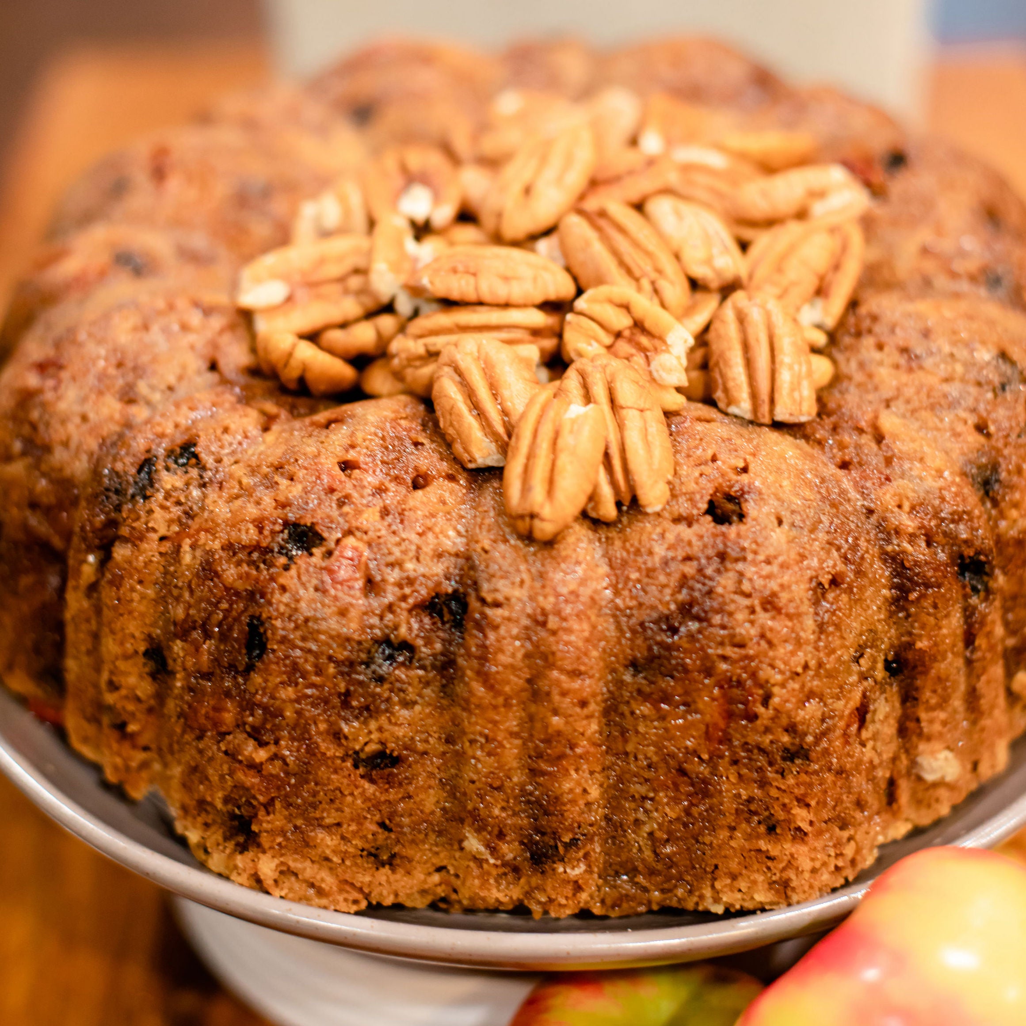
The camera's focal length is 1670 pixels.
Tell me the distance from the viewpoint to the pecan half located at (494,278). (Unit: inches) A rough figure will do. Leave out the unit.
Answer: 14
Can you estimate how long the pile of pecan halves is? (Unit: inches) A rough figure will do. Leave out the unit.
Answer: 5
